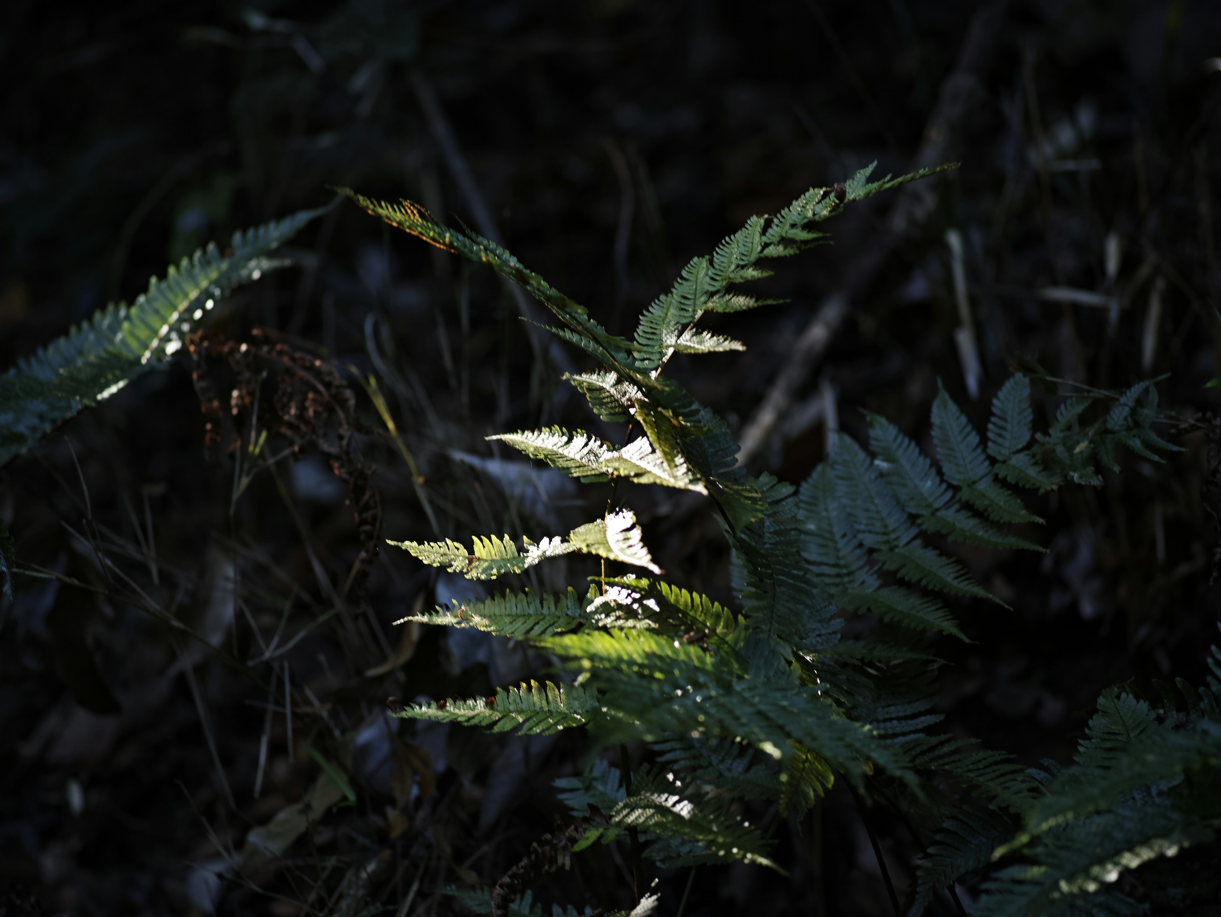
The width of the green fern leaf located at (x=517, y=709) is 25mm.
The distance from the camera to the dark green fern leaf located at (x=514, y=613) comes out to 534mm.
